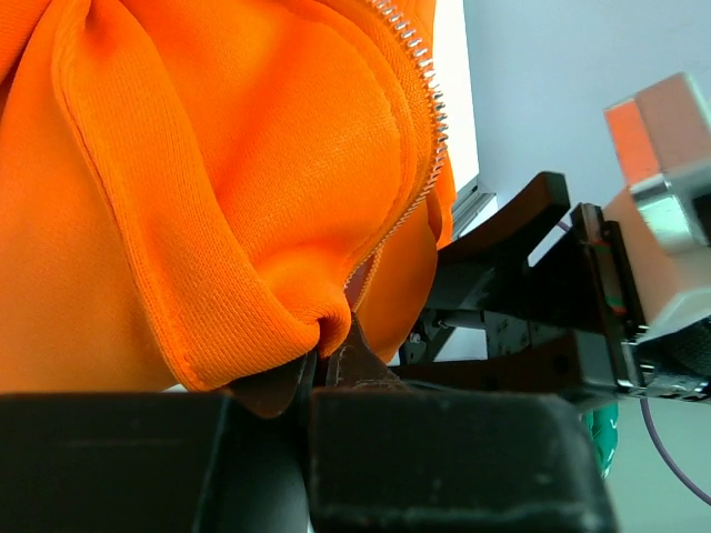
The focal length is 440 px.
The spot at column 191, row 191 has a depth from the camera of 10.5 cm.
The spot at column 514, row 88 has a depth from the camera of 63.9 cm.
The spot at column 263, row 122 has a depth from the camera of 12.1 cm.
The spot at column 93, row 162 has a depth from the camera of 10.8 cm.
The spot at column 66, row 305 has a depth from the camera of 11.6 cm.
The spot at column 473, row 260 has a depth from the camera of 20.9 cm.
